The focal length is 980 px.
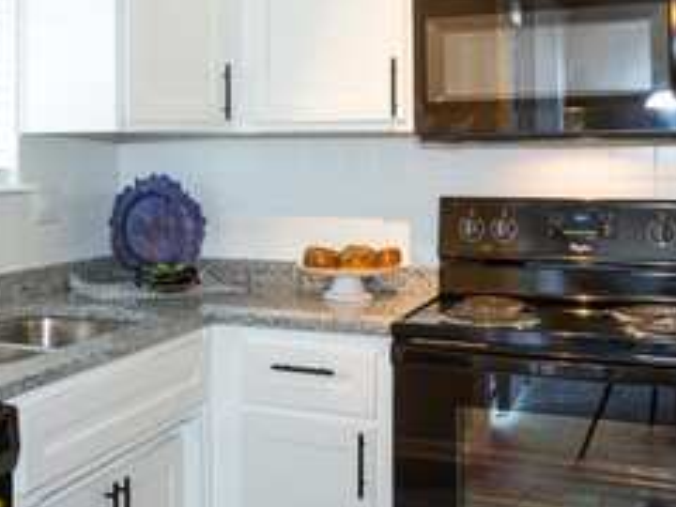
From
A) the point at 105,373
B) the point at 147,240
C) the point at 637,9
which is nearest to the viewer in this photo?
the point at 105,373

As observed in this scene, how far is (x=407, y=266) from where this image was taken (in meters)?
3.06

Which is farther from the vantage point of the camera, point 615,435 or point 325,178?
point 325,178

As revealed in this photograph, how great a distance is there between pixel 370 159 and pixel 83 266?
3.15ft

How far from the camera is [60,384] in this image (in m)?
1.93

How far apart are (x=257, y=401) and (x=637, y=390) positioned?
0.91m

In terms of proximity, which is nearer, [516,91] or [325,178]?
[516,91]

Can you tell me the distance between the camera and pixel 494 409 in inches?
94.0

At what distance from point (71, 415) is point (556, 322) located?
1174 mm

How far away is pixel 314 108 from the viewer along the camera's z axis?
284cm

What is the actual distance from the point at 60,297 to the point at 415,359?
106 centimetres

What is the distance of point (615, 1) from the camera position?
2.50 m

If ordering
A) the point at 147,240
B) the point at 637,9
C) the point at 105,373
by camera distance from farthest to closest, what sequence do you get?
the point at 147,240
the point at 637,9
the point at 105,373

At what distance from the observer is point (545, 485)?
2.39m

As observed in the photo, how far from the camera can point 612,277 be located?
2818mm

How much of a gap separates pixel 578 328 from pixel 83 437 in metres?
1.16

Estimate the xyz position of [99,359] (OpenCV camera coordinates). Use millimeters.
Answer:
(-509, 225, 2052)

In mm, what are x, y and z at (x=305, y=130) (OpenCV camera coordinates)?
(-101, -362, 2875)

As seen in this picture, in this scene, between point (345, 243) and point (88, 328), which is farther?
point (345, 243)

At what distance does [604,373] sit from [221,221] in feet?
4.54

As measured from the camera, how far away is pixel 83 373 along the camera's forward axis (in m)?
2.01

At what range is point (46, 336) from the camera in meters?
2.47

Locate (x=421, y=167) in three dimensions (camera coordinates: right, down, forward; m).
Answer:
(0.24, -0.27, 3.03)
